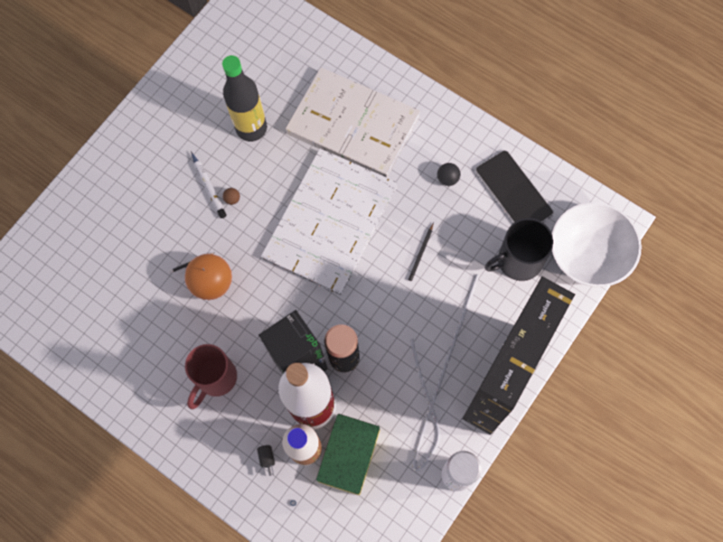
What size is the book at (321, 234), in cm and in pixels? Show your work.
Physical size ≈ 23.0 cm
Edge pixels: (300, 276), (357, 165)
Size in the image = √((357 − 300)² + (276 − 165)²) = 125 px
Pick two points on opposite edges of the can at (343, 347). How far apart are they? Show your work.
Physical size ≈ 5.1 cm
Edge pixels: (326, 350), (358, 346)
Size in the image = √((358 − 326)² + (350 − 346)²) = 32 px
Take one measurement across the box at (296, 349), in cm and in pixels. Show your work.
Physical size ≈ 7.2 cm
Edge pixels: (275, 363), (315, 337)
Size in the image = √((315 − 275)² + (363 − 337)²) = 48 px
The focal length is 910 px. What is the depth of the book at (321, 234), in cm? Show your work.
Depth = focal length × physical size ÷ size in the image = 910 × 23.0 ÷ 125 = 167.4 cm
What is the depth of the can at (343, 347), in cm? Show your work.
Depth = focal length × physical size ÷ size in the image = 910 × 5.1 ÷ 32 = 145.0 cm
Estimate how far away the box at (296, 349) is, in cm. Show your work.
Depth = focal length × physical size ÷ size in the image = 910 × 7.2 ÷ 48 = 136.5 cm
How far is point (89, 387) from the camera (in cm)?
155.0
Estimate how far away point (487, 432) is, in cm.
149.6
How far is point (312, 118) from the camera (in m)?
1.666
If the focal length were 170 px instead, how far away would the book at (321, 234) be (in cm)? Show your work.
Depth = focal length × physical size ÷ size in the image = 170 × 23.0 ÷ 125 = 31.3 cm
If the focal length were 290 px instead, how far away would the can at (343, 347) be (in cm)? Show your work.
Depth = focal length × physical size ÷ size in the image = 290 × 5.1 ÷ 32 = 46.2 cm
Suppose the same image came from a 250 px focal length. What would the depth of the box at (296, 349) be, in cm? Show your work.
Depth = focal length × physical size ÷ size in the image = 250 × 7.2 ÷ 48 = 37.5 cm
